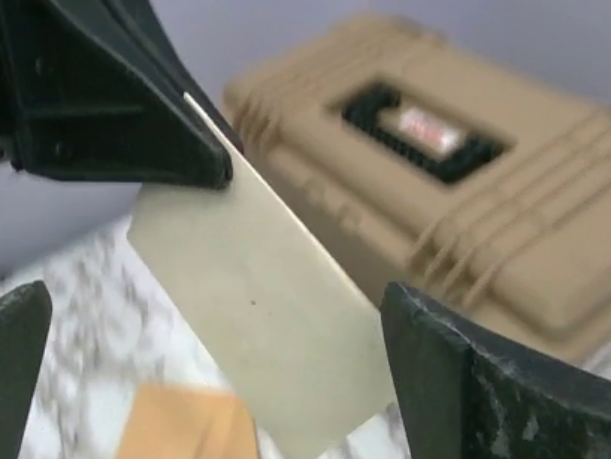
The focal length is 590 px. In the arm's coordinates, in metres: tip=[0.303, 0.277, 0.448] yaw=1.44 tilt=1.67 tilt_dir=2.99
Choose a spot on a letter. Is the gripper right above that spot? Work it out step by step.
Letter: at (269, 298)
Going straight down, the gripper lands at: (257, 420)
Offset right in the image ≈ 0.010 m
Offset up in the image ≈ 0.024 m
Image right, in the arm's axes = (cos(yaw), sin(yaw)) = (cos(1.44), sin(1.44)) = (0.130, 0.991)
Image up, in the arm's axes = (-sin(yaw), cos(yaw)) = (-0.991, 0.130)
Move = offset right × image right + offset up × image up = 0.010 × (0.130, 0.991) + 0.024 × (-0.991, 0.130) = (-0.022, 0.013) m
Target = tip + move = (0.303, 0.277) + (-0.022, 0.013) = (0.281, 0.290) m
Distance to move = √((-0.022)² + 0.013²) = 0.026 m
Lined up (within 0.02 m)? 0.026 ≥ 0.02, so no
